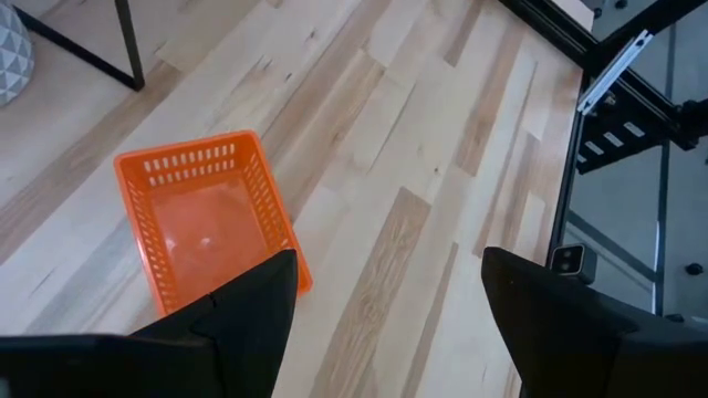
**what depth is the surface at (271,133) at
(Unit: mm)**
402 mm.

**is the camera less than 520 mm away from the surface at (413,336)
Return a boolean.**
True

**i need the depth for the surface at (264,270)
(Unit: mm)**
89 mm.

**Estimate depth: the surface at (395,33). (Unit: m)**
0.526 m.

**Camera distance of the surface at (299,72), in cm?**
44.0 cm.

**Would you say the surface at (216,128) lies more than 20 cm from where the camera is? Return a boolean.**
True

